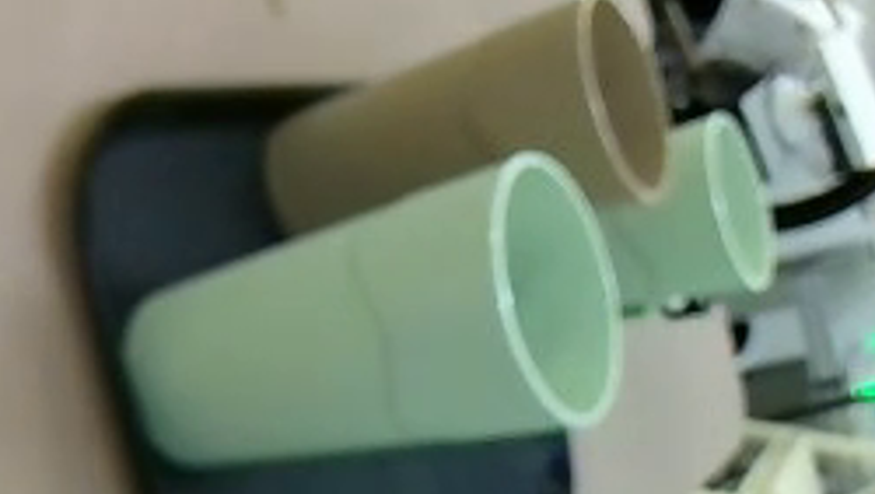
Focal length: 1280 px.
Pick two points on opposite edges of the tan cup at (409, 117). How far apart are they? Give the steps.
True size ≈ 16.9 cm
Edge pixels: (273, 130), (663, 95)
Apparent size = √((663 − 273)² + (130 − 95)²) = 392 px
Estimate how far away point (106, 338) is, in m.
0.434
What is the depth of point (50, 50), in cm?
43.6
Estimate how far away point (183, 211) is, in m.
0.490
